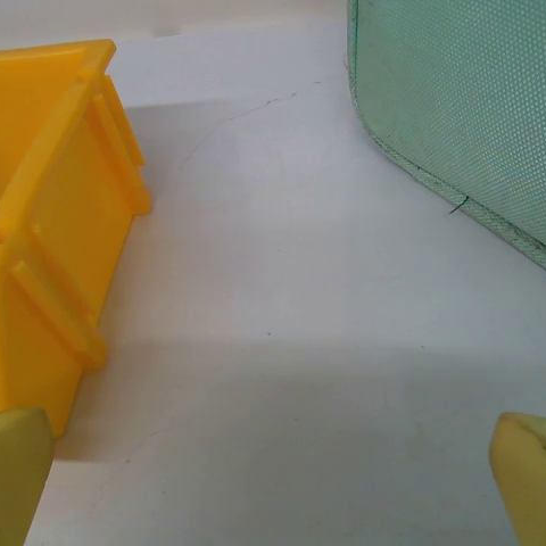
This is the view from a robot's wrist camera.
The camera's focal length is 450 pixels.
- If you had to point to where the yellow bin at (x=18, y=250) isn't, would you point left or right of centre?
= right
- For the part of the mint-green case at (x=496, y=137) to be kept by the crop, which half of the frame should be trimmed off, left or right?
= left
